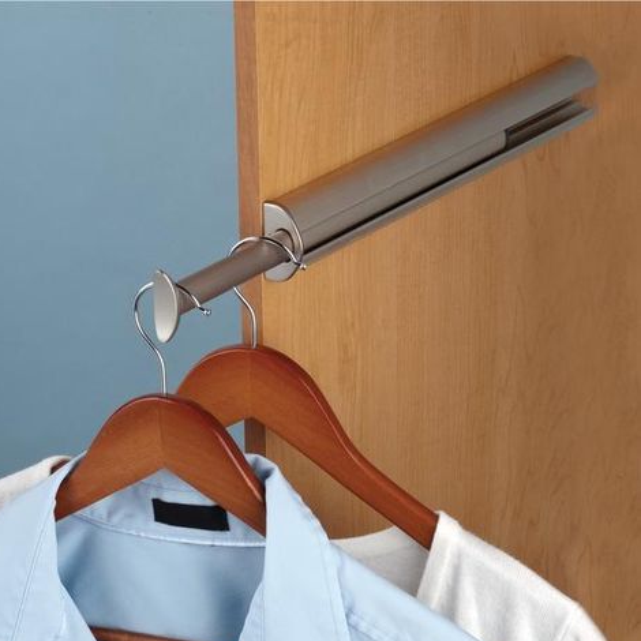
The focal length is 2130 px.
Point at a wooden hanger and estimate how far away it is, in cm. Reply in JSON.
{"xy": [150, 453], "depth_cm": 126.3}
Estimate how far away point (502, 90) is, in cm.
130.5
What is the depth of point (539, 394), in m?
1.415
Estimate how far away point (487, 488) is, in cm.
143.4
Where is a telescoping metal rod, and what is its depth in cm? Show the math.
Position in the image: (390, 184)
Opposite edges: (157, 307), (595, 74)
Size in pixels = √((595 - 157)² + (307 - 74)²) = 496 px
True size ≈ 29.3 cm
Depth = focal length · true size / size in pixels = 2130 · 29.3 / 496 = 125.8 cm
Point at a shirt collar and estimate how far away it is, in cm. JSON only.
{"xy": [270, 633], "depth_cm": 125.3}
